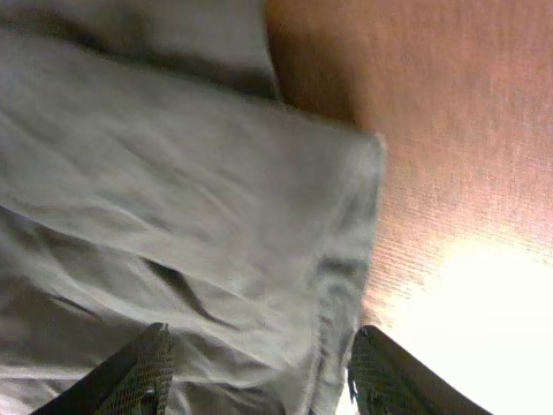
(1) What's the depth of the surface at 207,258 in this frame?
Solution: 177 mm
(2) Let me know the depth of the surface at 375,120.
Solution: 161 mm
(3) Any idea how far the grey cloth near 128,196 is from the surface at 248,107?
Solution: 76 mm
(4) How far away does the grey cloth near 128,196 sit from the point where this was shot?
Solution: 181 mm
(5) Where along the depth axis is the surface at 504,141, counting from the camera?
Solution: 153 mm
